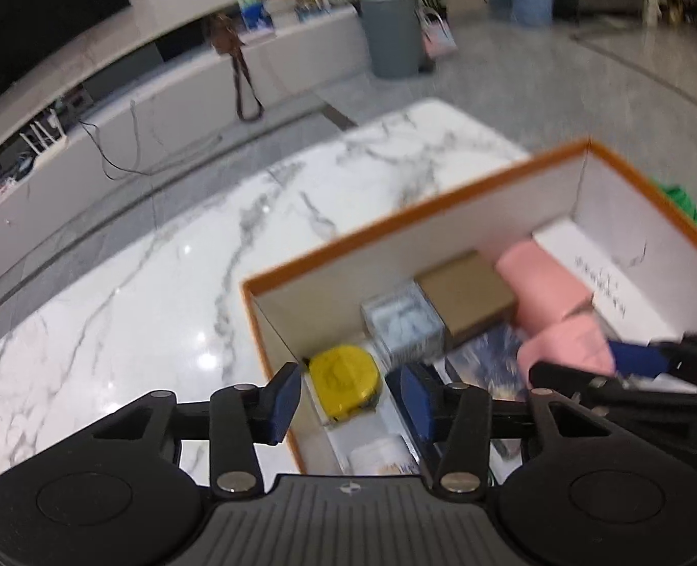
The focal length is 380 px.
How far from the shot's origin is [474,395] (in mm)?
97

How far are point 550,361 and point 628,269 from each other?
0.589 ft

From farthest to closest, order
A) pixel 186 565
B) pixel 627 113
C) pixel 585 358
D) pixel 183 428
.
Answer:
pixel 627 113, pixel 585 358, pixel 183 428, pixel 186 565

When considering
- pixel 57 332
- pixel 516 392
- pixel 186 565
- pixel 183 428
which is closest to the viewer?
pixel 186 565

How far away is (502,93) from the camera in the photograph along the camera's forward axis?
51.11 inches

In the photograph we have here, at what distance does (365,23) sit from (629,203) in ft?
5.022

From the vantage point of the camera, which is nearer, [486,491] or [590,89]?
[486,491]

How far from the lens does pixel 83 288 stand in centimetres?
44.6

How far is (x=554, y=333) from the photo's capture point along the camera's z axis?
0.572ft

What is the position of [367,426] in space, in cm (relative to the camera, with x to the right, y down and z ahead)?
(1.4, 10.8, 27.4)

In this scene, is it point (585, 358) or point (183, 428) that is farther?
point (585, 358)

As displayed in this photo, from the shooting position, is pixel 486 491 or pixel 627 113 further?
pixel 627 113

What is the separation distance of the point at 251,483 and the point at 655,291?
1.076 feet

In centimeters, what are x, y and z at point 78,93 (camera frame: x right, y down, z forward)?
(-122.9, -86.0, 124.6)

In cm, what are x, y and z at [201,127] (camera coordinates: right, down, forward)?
(-62.8, -66.6, 145.2)

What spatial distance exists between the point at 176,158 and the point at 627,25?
10.784 feet

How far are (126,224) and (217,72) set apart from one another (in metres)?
0.709

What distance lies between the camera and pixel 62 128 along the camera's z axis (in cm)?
126.2

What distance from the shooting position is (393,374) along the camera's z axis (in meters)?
0.262

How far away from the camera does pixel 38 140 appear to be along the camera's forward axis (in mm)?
1217

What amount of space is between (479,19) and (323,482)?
8.635 feet

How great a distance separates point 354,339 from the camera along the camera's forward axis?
31.8cm

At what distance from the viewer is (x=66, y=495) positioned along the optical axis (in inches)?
1.77
